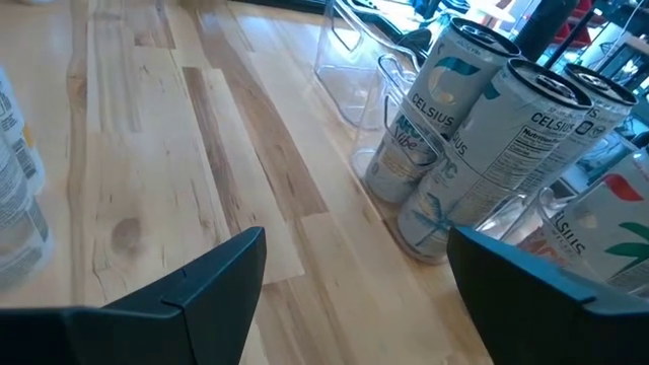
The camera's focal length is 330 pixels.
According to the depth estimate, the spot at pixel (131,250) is 0.21 m from the camera.
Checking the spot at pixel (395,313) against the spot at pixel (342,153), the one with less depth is the spot at pixel (395,313).
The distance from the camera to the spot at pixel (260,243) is 0.10 m.
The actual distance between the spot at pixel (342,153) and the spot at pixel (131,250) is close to 0.21 m.
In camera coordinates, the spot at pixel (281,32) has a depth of 0.52 m.
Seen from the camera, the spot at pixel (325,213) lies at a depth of 0.29 m.
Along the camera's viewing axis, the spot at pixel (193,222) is 0.24 m out.
